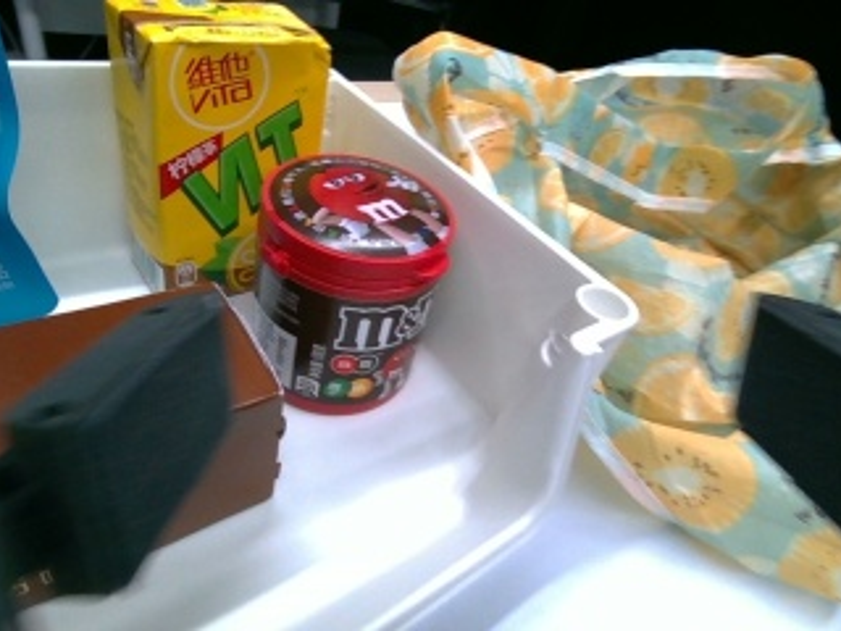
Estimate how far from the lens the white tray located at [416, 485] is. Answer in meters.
Roughly 0.200m

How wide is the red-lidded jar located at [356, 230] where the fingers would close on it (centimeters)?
Roughly 5.7cm

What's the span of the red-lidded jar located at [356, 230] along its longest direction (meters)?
Roughly 0.092m

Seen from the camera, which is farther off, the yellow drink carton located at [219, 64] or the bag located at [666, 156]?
The bag

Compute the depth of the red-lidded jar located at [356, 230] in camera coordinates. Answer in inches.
Roughly 6.8in

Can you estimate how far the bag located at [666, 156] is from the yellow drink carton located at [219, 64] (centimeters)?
Roughly 24.6cm

